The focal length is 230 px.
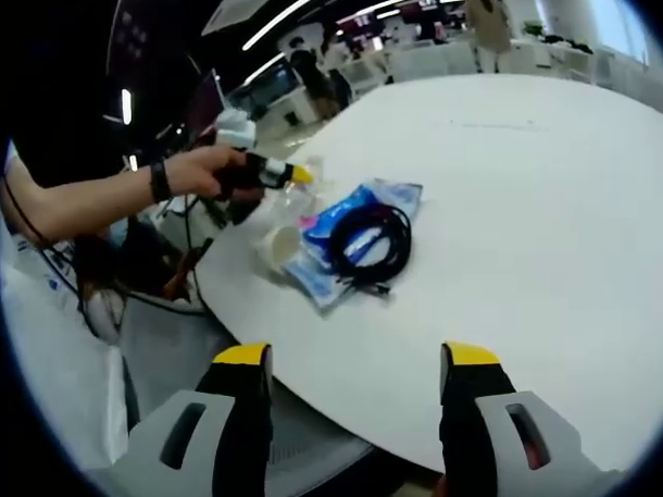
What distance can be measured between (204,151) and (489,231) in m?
0.380

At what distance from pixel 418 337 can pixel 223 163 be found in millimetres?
325

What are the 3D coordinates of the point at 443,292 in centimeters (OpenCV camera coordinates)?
(11.4, 4.5, 21.3)

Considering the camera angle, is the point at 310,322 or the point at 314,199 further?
the point at 314,199

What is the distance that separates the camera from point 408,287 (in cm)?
23.8

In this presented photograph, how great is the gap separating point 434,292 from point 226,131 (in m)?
0.358

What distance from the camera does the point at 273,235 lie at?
31.4 cm

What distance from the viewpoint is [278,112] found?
3.896 m

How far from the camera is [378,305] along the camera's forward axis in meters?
0.242

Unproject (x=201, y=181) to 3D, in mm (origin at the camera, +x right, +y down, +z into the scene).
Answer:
(-174, -88, 263)

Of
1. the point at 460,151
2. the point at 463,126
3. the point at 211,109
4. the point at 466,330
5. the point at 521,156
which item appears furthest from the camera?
the point at 211,109

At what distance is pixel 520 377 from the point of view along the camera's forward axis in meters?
0.121

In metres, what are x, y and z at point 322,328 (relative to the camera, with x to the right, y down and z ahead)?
(-0.011, 0.093, 0.256)

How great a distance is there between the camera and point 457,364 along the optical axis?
0.070 m

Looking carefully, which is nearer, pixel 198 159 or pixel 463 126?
pixel 198 159

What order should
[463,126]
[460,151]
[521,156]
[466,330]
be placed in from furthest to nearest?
[463,126] > [460,151] > [521,156] > [466,330]

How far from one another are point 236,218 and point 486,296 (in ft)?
1.836

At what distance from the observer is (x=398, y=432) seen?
0.479 feet

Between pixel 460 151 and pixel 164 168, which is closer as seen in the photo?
pixel 164 168

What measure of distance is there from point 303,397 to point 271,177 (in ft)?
1.009

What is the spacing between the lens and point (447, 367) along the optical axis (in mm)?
73

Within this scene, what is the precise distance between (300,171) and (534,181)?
0.371 metres

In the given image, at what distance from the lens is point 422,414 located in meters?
0.148
